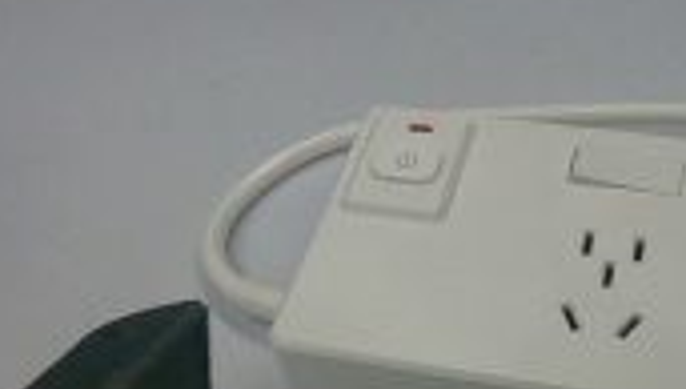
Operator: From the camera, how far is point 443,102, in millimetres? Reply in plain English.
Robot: 295 mm.
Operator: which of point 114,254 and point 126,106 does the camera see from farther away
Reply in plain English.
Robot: Point 126,106 is more distant.
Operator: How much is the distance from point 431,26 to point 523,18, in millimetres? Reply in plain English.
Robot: Approximately 34 mm.
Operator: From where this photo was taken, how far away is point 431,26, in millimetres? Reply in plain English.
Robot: It's roughly 325 mm from the lens.
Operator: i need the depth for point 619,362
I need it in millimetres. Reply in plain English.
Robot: Roughly 187 mm from the viewpoint.
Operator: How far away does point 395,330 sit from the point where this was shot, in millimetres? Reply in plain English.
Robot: Estimated at 206 mm.
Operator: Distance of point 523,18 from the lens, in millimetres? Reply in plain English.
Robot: The depth is 320 mm.
